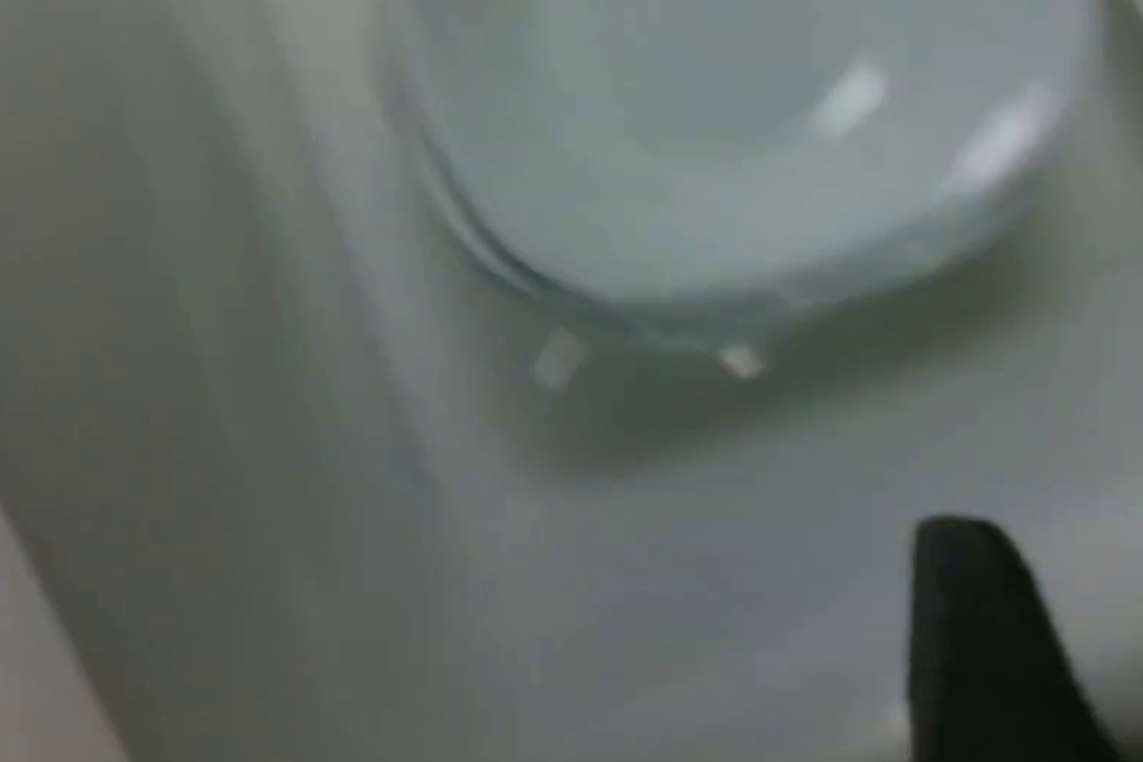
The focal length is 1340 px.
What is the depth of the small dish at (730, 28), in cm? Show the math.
Physical size ≈ 12.7 cm
Endpoints: (390, 28), (1096, 28)
Size in the image = 1096 − 390 = 706 px
Distance from the camera = focal length × physical size / size in the image = 1340 × 12.7 / 706 = 24.1 cm
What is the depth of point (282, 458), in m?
0.272
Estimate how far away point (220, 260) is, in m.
0.271
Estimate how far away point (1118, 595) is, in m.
0.298
